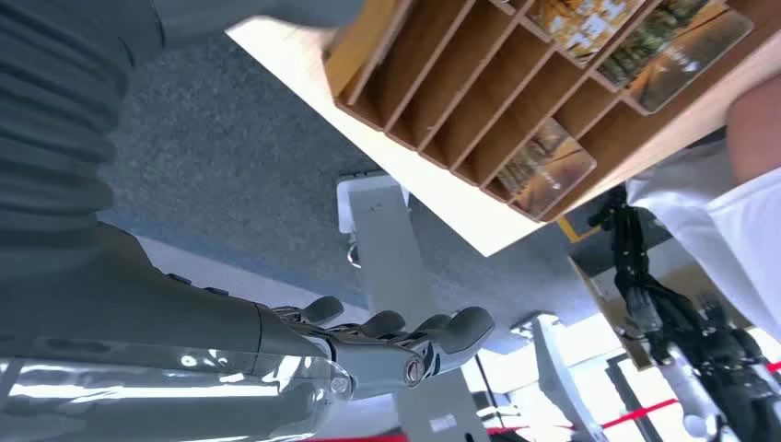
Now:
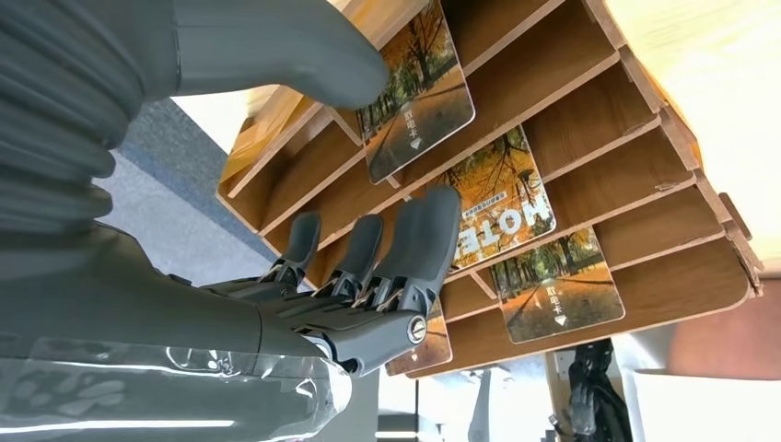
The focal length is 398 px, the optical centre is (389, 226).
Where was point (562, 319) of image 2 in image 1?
[692, 66]
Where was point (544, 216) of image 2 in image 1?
out of view
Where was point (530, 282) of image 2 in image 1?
[646, 57]
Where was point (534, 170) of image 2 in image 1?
out of view
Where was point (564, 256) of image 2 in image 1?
[672, 18]
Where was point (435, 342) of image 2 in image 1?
[569, 160]
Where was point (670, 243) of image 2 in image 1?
out of view
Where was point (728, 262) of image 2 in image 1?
out of view
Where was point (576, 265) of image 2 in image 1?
[687, 18]
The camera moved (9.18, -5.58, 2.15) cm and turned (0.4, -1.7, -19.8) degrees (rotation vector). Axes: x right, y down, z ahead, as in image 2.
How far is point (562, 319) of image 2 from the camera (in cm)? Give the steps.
Same point in image 1: (692, 66)
Lens distortion: small
With the camera's turn undone = (692, 66) rotated by (-0.4, 1.7, 19.8) degrees = (747, 182)
Shift in x = 747 - 562 = 185 px
Pixels from centre = 747 - 389 = 358 px
Depth = (focal length · move right - pixels from centre · move ahead) / shift = (398 · 9.18 - 358 · 2.15) / 185 = (3653.64 - 769.7) / 185 = 2883.94 / 185 = 15.6 cm
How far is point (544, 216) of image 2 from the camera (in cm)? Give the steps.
Same point in image 1: out of view, so can't triangulate
Depth ≈ 13.0 cm
